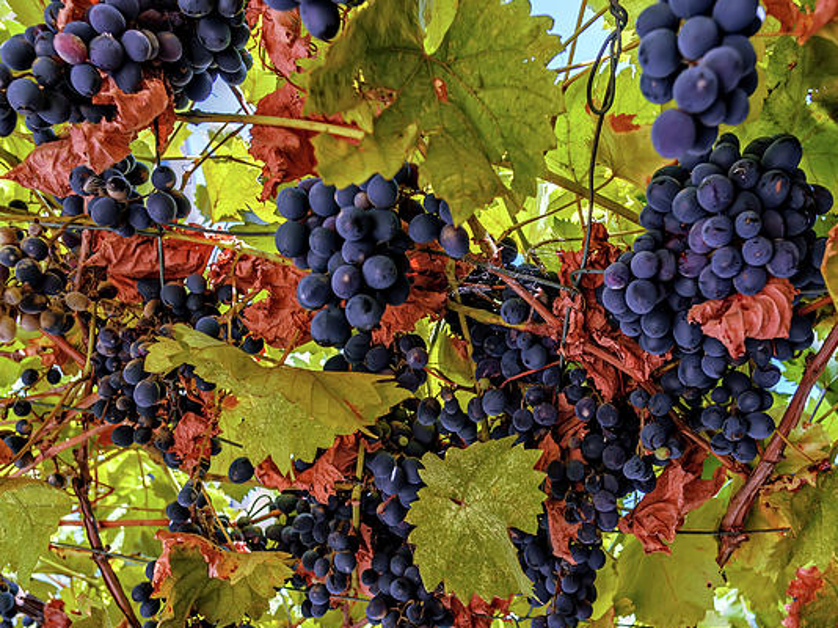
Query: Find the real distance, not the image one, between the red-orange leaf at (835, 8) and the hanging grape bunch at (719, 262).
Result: Approximately 13.1 centimeters.
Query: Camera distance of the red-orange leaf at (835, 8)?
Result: Approximately 51.1 centimeters.
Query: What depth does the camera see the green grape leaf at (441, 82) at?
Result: Approximately 53.8 centimeters.
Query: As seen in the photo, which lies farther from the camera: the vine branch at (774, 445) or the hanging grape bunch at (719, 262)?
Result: The vine branch.
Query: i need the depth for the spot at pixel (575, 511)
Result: Approximately 68.5 centimeters.
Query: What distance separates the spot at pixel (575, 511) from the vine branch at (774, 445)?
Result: Approximately 13.2 centimeters.
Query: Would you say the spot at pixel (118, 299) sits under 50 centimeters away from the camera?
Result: No.
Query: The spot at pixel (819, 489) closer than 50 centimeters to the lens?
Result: No.
